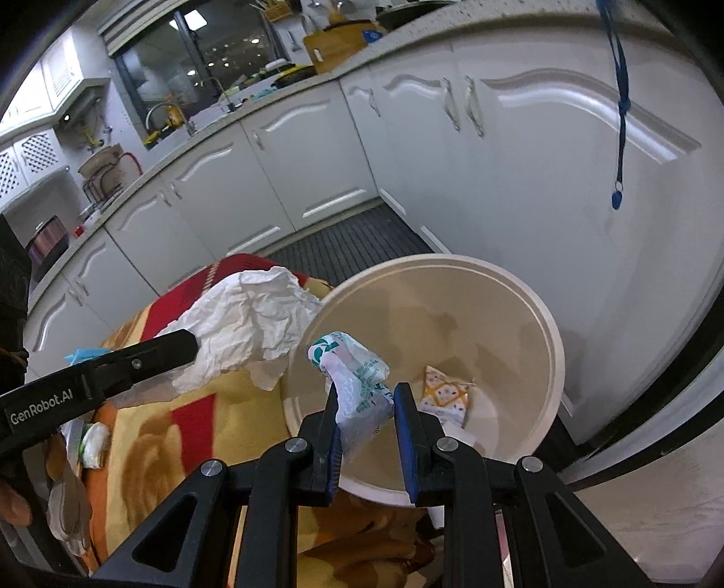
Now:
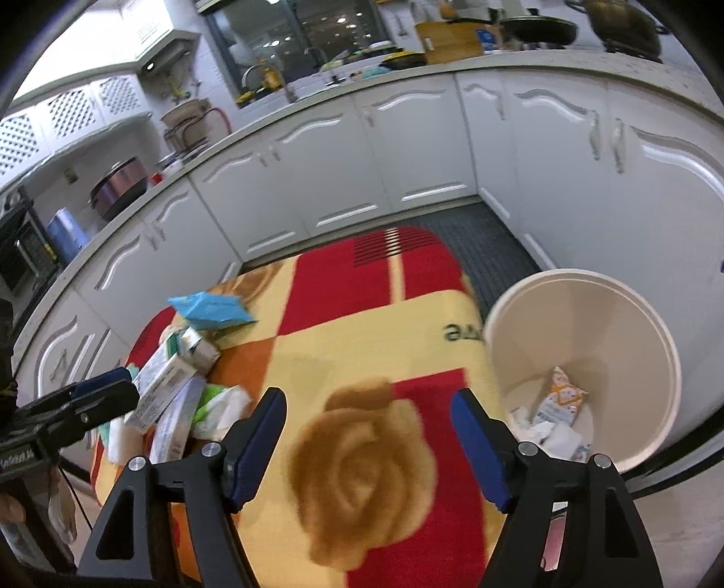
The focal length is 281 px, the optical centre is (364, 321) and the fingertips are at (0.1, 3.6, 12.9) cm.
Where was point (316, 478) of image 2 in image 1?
[132, 492]
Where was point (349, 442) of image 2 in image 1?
[147, 462]
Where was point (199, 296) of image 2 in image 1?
[76, 353]
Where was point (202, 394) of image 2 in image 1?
[82, 431]
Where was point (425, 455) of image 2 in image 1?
[180, 471]
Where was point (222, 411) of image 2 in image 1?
[89, 444]
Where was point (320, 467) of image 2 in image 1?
[134, 483]
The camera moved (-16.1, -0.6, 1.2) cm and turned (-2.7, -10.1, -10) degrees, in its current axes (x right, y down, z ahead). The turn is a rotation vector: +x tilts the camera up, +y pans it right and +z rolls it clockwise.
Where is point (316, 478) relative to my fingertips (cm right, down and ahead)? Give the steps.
In image 1: (132, 492)
Lens distortion: too large to triangulate
Depth by eye ≈ 17.5 cm
Right of the camera ≈ -3.4 cm
Down from the camera ≈ 11.2 cm
From the fingertips = (right, down, depth) − fingertips = (-3.4, 11.2, 17.5) − (0.1, 3.6, 12.9) = (-3.5, 7.6, 4.6) cm
Would the fingertips close on that exact spot? no
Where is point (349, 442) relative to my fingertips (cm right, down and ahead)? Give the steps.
In image 1: (147, 462)
Lens distortion: too large to triangulate
Depth by eye ≈ 18.8 cm
Right of the camera ≈ -1.0 cm
Down from the camera ≈ 8.7 cm
From the fingertips = (right, down, depth) − fingertips = (-1.0, 8.7, 18.8) − (0.1, 3.6, 12.9) = (-1.1, 5.1, 5.9) cm
Would the fingertips close on that exact spot? no
